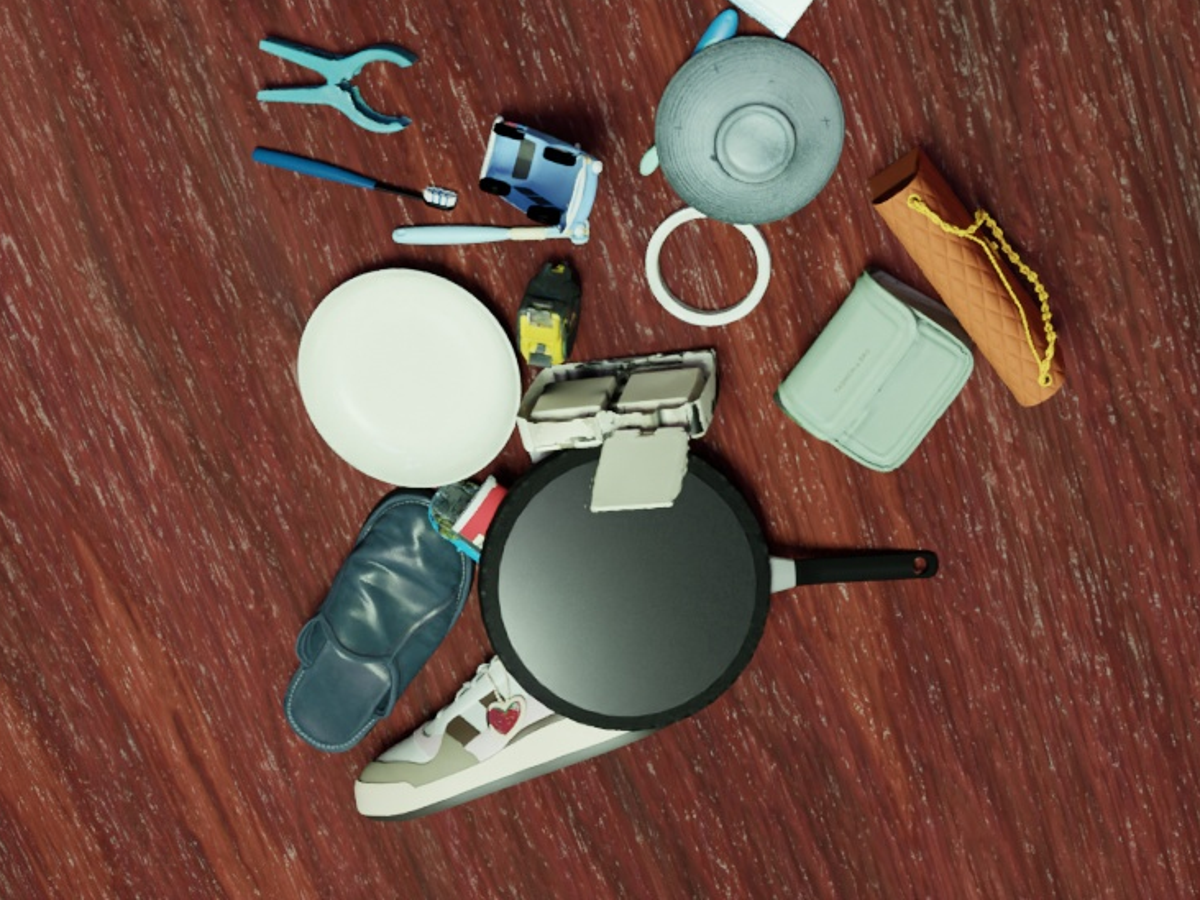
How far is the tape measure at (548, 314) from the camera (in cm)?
113.8
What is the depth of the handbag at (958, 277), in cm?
104.0
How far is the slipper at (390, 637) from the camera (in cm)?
125.3
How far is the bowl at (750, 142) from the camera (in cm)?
105.9
